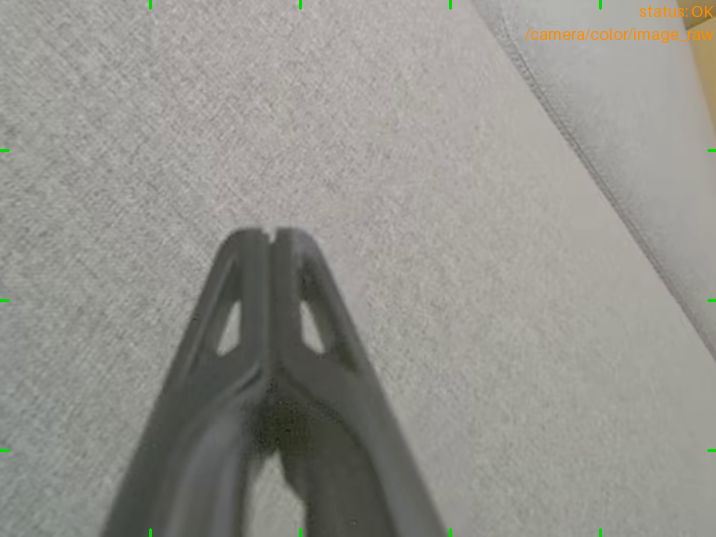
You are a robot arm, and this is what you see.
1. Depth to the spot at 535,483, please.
27.4 centimeters.
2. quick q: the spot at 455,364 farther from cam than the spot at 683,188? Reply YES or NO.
NO.
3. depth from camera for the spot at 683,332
50.6 centimeters.
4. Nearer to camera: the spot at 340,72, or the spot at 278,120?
The spot at 278,120.
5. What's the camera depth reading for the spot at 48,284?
15.4 centimeters.
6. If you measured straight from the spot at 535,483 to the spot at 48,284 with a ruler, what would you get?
18.3 centimeters.
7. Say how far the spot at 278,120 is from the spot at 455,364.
9.7 centimeters.
